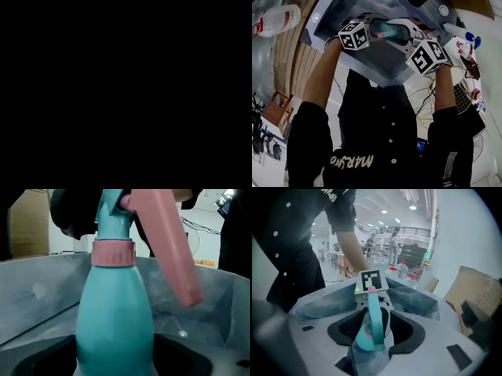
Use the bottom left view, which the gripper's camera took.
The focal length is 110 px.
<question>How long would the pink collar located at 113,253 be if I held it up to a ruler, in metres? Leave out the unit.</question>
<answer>0.026</answer>
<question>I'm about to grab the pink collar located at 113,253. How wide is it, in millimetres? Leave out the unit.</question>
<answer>15</answer>
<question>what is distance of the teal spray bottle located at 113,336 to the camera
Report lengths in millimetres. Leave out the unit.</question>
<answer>59</answer>
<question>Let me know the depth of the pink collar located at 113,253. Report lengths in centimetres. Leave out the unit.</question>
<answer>6.0</answer>
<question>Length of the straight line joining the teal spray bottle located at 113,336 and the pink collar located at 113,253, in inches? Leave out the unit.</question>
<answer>1.9</answer>
